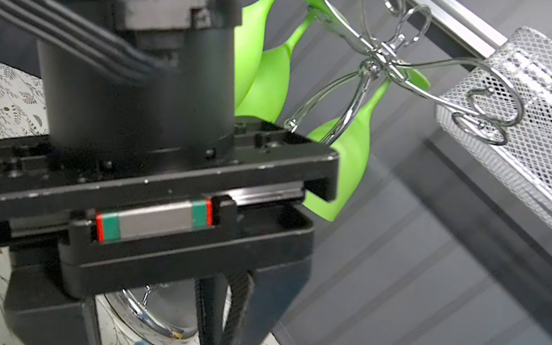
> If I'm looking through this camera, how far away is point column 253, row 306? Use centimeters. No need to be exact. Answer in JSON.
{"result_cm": 13}
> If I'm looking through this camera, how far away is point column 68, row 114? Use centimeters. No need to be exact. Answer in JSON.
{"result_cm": 10}
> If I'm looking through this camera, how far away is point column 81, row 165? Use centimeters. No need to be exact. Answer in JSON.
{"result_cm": 10}
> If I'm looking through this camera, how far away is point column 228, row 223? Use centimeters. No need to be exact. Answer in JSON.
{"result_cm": 11}
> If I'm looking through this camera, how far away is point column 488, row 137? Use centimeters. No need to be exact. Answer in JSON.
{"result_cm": 52}
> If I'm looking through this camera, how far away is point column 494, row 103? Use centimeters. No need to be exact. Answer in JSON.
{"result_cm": 52}
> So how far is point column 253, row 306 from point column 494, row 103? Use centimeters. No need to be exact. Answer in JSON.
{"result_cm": 46}
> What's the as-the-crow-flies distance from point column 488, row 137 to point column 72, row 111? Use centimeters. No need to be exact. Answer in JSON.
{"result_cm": 49}
